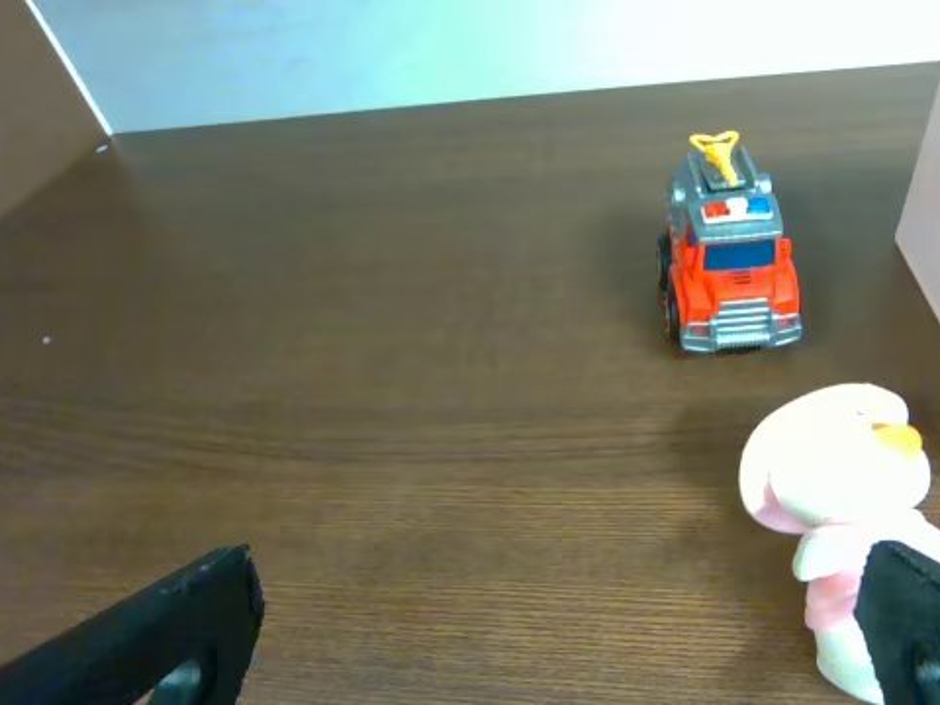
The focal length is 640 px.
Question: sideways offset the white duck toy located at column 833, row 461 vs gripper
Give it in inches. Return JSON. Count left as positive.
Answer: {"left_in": -3.6}

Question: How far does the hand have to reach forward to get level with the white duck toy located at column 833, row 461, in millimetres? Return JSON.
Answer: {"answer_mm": 106}

